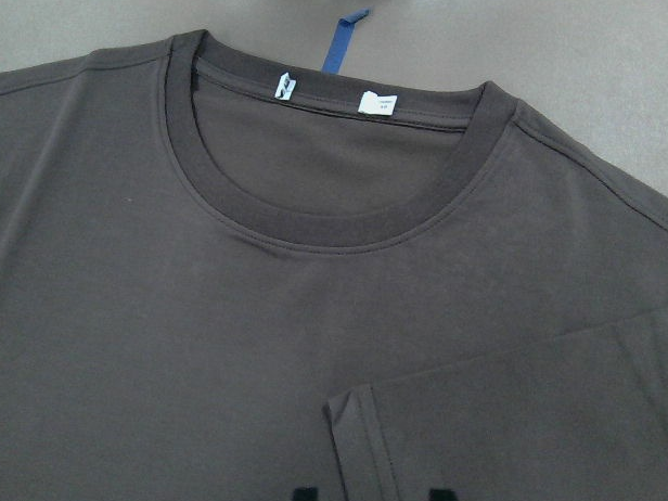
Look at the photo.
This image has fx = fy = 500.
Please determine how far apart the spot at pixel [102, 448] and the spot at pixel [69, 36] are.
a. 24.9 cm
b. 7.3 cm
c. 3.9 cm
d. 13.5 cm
a
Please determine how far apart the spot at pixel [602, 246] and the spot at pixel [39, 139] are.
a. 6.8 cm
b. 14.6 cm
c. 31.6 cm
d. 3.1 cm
c
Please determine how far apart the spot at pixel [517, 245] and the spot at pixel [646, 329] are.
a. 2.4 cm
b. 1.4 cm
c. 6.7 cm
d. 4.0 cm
c
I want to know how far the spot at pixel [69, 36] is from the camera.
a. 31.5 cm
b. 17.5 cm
a
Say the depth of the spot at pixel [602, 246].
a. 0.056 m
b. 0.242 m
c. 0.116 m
b
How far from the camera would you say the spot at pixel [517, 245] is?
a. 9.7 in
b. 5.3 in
a
